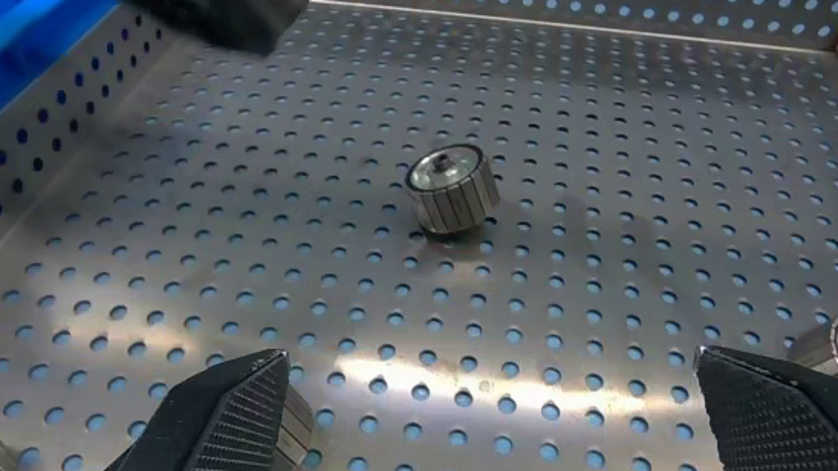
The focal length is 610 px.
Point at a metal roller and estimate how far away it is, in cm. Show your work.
Location: (453, 190)
Endpoints: (413, 202), (493, 176)
Size in the image = sqrt((493 - 413)^2 + (202 - 176)^2) = 84 px
True size ≈ 3.6 cm
Depth = focal length * true size / size in the image = 610 * 3.6 / 84 = 26.1 cm
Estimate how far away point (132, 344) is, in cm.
23.5
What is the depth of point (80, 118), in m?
0.310
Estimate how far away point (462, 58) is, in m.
0.382
